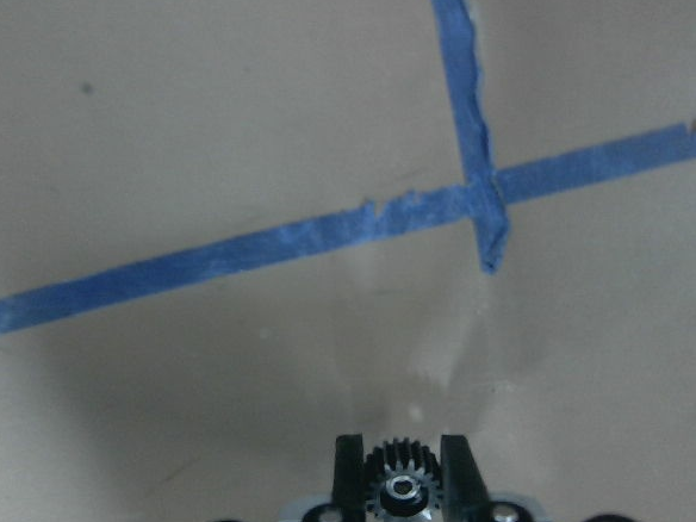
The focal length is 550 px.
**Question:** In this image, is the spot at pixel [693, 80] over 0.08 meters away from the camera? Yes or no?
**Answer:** yes

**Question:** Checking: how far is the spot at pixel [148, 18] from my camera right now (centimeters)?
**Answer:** Roughly 13.8 centimeters from the viewpoint.

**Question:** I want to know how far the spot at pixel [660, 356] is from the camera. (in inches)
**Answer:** Its depth is about 6.4 inches.

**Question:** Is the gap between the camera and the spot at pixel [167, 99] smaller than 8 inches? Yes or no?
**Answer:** yes

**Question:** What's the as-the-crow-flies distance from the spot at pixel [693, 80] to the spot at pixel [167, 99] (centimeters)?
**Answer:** Roughly 13.5 centimeters.

